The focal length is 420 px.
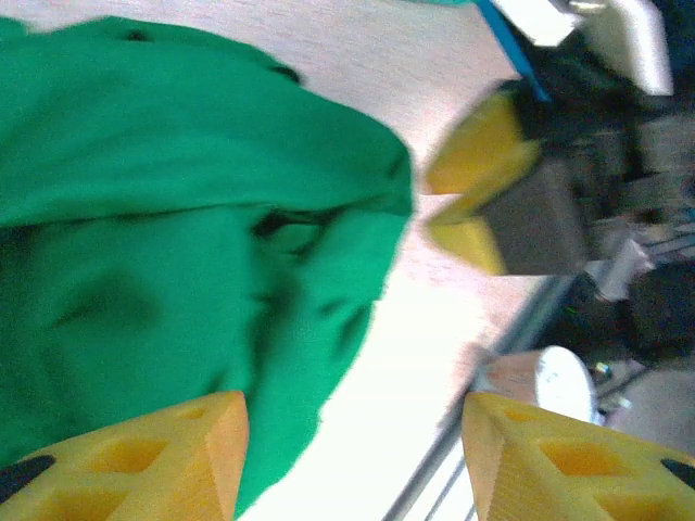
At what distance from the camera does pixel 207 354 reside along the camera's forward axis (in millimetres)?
172

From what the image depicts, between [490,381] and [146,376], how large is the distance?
0.910 feet

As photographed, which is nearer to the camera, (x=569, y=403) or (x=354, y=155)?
(x=354, y=155)

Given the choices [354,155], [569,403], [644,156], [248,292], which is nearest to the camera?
[644,156]

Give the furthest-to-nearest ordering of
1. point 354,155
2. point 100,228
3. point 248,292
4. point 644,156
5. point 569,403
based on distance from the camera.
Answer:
point 569,403, point 354,155, point 248,292, point 100,228, point 644,156

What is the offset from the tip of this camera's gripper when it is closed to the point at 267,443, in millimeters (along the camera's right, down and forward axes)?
(-36, 45, 89)

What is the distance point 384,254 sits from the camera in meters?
0.281

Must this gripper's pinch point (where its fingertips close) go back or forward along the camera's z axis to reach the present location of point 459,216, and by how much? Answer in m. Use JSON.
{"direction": "forward", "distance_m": 0.090}

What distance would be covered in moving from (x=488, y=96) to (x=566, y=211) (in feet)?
0.309

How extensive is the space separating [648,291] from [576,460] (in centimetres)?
38.2

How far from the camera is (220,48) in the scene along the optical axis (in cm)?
30.2

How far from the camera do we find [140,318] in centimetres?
16.5

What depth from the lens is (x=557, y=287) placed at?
477 millimetres

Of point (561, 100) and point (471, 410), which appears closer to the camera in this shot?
point (471, 410)

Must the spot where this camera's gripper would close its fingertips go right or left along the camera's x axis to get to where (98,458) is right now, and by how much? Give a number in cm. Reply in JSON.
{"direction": "left", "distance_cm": 4.0}

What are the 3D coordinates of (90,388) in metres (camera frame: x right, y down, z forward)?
(-0.097, 0.048, 0.158)

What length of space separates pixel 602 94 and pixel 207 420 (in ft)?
0.589

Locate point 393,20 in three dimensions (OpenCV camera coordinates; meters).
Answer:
(0.051, -0.267, 0.467)

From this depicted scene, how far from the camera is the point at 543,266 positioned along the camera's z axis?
0.181 m

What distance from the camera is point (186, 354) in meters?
0.168

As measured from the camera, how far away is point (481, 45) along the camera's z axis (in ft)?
1.852

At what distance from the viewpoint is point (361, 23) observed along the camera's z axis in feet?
1.414

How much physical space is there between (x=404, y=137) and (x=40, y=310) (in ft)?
1.106

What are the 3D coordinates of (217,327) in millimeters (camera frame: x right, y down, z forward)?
(-54, 28, 177)

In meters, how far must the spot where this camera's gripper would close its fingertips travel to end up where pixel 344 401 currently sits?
0.207

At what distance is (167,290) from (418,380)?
0.728 ft

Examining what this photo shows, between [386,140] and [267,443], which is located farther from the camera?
[386,140]
